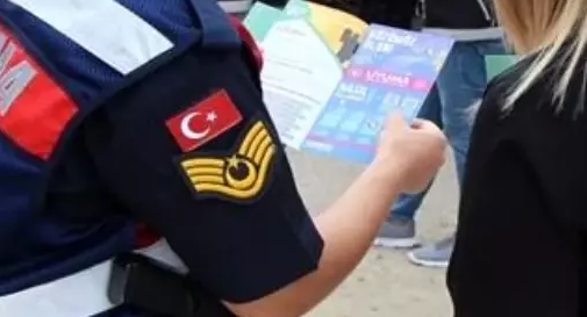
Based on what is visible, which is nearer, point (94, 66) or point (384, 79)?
point (94, 66)

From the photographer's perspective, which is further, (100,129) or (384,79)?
(384,79)

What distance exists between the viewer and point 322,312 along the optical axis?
4.93 m

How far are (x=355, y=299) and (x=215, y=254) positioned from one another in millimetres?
3431

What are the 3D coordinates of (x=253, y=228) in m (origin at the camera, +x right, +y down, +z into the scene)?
(-0.04, 0.08, 1.65)

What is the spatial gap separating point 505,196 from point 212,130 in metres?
0.33

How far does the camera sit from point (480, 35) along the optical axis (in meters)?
4.98

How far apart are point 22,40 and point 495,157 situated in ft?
1.83

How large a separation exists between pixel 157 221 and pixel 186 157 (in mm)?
91

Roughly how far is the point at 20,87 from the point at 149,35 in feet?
0.52

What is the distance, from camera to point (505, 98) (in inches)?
61.0

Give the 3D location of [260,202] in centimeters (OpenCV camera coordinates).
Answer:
(-4, 5, 165)

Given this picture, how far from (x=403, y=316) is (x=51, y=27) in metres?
3.37

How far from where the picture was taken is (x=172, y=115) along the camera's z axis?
63.0 inches

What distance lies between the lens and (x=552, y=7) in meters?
1.66

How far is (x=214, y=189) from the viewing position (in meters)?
1.62

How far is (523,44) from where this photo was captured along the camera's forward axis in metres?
1.73

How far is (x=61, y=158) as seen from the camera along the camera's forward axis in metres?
1.63

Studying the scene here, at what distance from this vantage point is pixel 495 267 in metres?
1.57

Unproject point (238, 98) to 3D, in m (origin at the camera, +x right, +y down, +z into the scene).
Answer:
(-0.06, -0.07, 1.65)

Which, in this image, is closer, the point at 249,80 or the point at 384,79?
the point at 249,80
